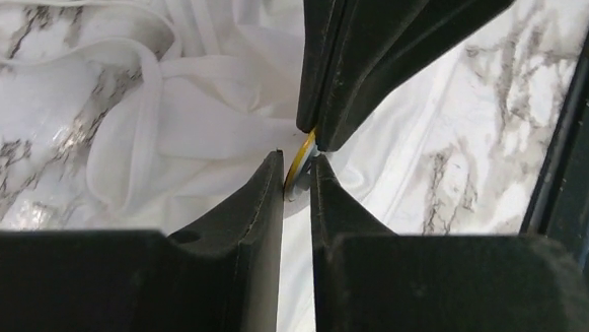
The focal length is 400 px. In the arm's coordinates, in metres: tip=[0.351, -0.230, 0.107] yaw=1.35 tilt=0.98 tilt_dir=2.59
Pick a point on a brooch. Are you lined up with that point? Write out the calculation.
Brooch: pixel (302, 156)
Going straight down, the gripper lands at: (238, 149)
Error right in the image ~ -0.005 m, ignoring height (the point only appears right of the landing spot because of the viewpoint)
Error up in the image ~ 0.004 m
Image right, in the arm's axes = (cos(yaw), sin(yaw)) = (cos(1.35), sin(1.35)) = (0.219, 0.976)
Image up, in the arm's axes = (-sin(yaw), cos(yaw)) = (-0.976, 0.219)
Move = error right * image right + error up * image up = -0.005 * (0.219, 0.976) + 0.004 * (-0.976, 0.219) = (-0.005, -0.004) m
Goal = tip + move = (0.351, -0.230) + (-0.005, -0.004) = (0.346, -0.234) m
Distance to move = sqrt((-0.005)**2 + (-0.004)**2) = 0.006 m
Lined up (within 0.02 m)? 0.006 < 0.02, so yes
